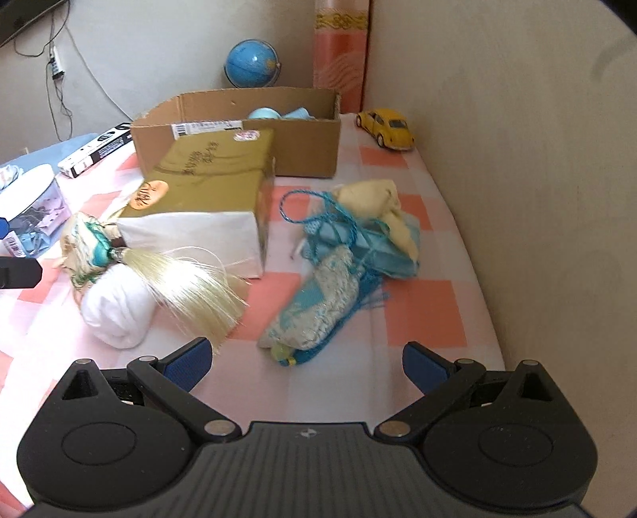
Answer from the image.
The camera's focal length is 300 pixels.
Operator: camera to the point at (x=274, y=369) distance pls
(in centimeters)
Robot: 15.8 cm
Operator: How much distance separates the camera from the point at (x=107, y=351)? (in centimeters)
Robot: 15.8 cm
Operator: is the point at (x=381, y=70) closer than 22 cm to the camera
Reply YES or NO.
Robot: NO
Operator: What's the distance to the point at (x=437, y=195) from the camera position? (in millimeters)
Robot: 285 mm
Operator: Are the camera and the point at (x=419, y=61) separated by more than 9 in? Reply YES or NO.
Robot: YES
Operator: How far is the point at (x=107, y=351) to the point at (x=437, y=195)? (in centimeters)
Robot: 32.5 cm
